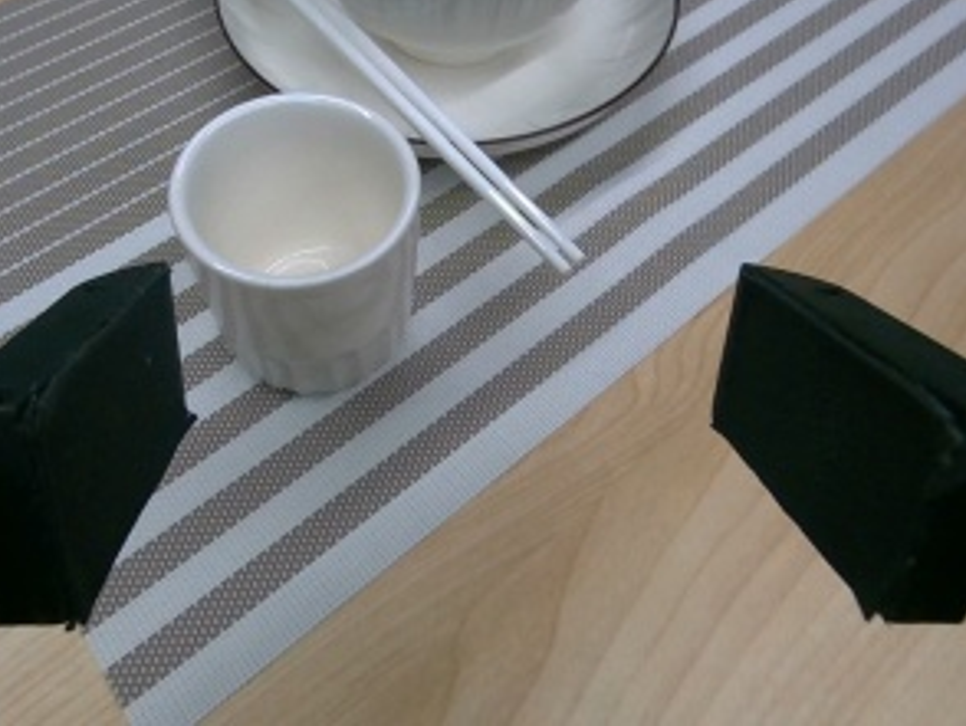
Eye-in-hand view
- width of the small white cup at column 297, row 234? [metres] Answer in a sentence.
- The small white cup at column 297, row 234 is roughly 0.057 metres across.
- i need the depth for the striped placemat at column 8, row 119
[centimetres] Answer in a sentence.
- The striped placemat at column 8, row 119 is at a depth of 28.6 centimetres.
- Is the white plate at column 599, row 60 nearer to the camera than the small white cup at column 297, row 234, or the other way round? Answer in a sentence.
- Of the two, the small white cup at column 297, row 234 and the white plate at column 599, row 60, the one nearest the camera is the small white cup.
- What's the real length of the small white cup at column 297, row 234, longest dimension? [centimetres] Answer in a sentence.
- The real-world length of the small white cup at column 297, row 234 comes to approximately 8.6 centimetres.
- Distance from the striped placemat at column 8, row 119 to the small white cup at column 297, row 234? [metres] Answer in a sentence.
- The distance separating the small white cup at column 297, row 234 and the striped placemat at column 8, row 119 is roughly 0.142 metres.
